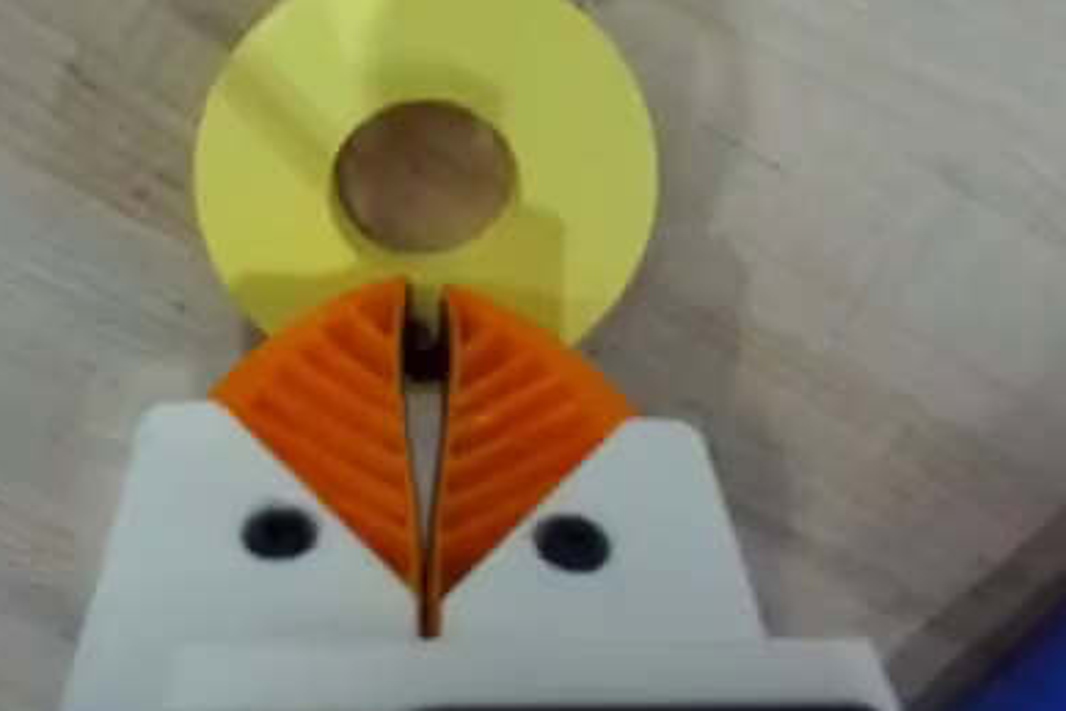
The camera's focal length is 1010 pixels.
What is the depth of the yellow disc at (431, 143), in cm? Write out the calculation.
Actual span ≈ 8.7 cm
Edges: (199, 137), (654, 149)
Span in the image = √((654 - 199)² + (149 - 137)²) = 455 px
Depth = focal length · actual span / span in the image = 1010 · 8.7 / 455 = 19.3 cm
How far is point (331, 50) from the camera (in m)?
0.186
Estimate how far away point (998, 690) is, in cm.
23.9
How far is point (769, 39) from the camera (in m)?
0.200
